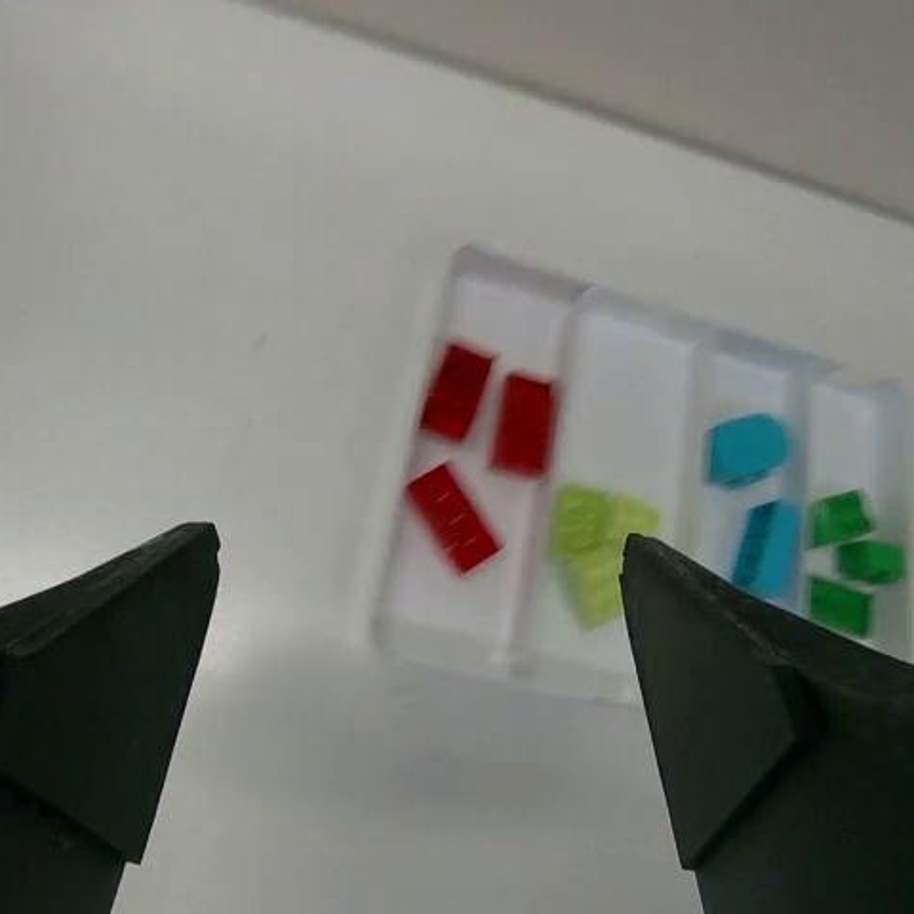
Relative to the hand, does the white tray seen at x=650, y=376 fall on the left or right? Right.
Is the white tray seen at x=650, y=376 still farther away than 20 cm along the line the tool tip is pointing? Yes.
